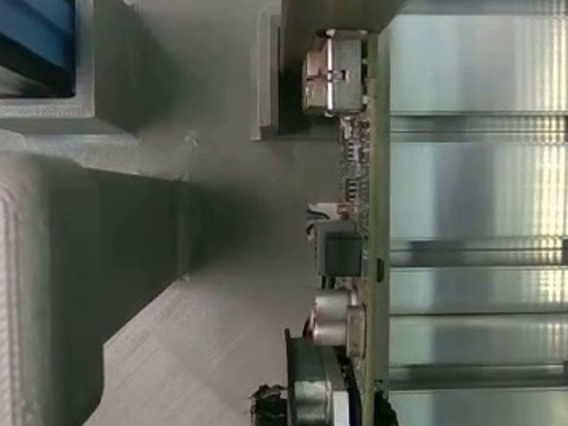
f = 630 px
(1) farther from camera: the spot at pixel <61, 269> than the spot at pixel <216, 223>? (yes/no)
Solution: No.
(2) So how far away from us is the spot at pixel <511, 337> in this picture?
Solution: Roughly 0.201 metres.
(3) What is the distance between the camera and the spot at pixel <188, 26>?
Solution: Roughly 0.191 metres.
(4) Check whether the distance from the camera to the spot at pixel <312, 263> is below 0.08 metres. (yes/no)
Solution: No.
